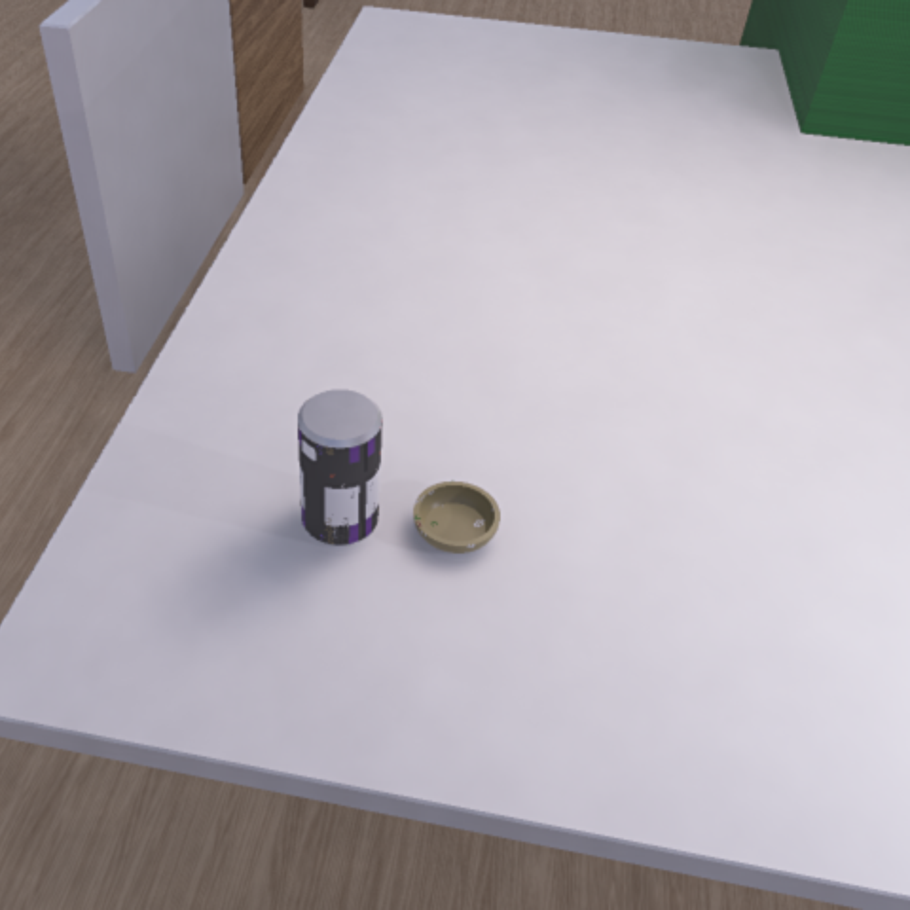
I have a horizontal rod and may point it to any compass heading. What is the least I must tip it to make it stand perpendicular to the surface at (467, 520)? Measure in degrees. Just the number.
90
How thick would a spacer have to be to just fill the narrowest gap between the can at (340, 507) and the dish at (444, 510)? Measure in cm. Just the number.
2.9
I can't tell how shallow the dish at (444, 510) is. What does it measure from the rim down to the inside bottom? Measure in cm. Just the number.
1.7
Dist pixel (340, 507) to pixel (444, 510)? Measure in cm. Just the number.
11.1
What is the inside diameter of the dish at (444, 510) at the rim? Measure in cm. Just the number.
6.4
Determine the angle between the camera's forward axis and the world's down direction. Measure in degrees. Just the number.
46
